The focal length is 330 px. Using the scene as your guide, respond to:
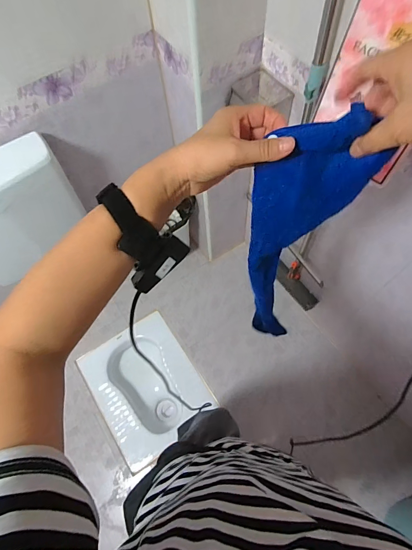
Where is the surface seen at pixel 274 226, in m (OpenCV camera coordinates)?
(0.083, -0.060, 0.401)

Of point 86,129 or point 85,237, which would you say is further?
point 86,129

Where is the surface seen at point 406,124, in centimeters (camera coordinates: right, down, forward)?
(14.4, -10.8, 23.7)

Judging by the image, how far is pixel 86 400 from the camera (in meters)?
1.324

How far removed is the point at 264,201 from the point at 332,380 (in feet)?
3.909

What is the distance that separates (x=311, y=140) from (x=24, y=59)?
73.4 centimetres

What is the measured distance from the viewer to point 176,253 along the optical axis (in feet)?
1.153

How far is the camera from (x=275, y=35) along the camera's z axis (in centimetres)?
76.7

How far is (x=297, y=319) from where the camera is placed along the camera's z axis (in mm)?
1455

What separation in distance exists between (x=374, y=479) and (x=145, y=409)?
910 millimetres

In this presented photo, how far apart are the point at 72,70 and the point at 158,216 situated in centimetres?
68.9

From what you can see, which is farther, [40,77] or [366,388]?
[366,388]

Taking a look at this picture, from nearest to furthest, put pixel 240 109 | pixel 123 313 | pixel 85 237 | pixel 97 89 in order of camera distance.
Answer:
1. pixel 85 237
2. pixel 240 109
3. pixel 97 89
4. pixel 123 313

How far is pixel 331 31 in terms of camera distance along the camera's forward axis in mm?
613

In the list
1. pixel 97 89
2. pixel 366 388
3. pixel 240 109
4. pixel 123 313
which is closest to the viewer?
pixel 240 109

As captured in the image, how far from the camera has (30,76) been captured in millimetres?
744

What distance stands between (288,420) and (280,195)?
1.164 m

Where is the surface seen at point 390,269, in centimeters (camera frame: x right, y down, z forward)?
(47.7, -1.5, 85.0)

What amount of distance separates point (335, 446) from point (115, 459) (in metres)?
0.827

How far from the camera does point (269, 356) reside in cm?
139.0

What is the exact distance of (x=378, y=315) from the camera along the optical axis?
3.408ft

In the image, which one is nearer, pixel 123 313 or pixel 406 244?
pixel 406 244

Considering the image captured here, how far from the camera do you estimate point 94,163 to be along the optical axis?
3.192ft
